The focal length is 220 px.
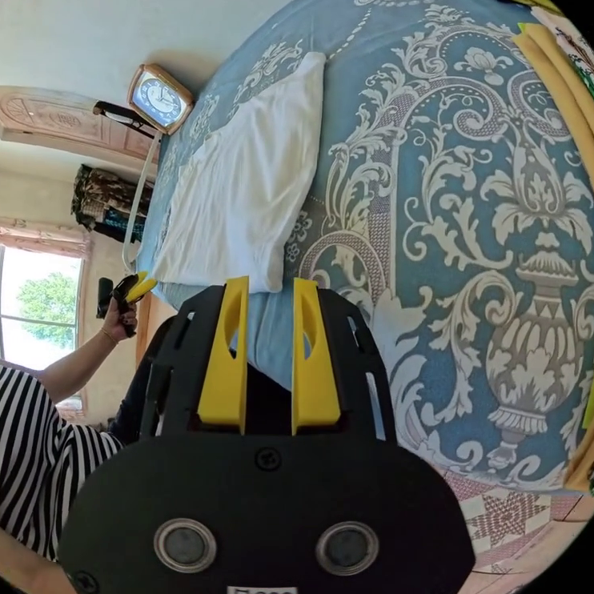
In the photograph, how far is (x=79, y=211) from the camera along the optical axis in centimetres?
171.5

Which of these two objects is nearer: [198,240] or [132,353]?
[198,240]

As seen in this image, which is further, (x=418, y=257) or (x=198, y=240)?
(x=198, y=240)

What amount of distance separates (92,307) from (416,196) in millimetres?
4104

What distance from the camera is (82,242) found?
2244 mm

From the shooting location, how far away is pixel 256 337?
29.2 cm

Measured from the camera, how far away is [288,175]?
28.3cm

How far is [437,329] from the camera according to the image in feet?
0.504

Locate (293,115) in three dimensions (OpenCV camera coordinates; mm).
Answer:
(4, -275, 274)

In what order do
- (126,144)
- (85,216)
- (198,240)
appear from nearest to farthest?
(198,240), (126,144), (85,216)

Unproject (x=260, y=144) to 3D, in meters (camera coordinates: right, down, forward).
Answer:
(-0.057, -0.270, 0.338)

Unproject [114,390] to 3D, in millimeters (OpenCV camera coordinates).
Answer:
(-3116, 1702, 2870)

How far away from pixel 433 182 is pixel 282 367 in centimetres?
24.9

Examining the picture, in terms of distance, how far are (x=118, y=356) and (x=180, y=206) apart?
3.721 metres

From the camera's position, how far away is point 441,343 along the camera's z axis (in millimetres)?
150

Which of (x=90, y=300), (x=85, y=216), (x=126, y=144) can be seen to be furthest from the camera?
(x=90, y=300)

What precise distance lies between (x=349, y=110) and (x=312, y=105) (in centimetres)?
6.8

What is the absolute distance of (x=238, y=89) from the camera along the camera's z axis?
0.484m

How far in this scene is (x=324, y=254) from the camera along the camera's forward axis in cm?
23.7

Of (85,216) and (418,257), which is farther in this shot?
(85,216)

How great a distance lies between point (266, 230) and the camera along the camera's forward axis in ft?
0.992

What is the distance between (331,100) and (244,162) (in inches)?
7.90

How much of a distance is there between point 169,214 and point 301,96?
2.308 ft
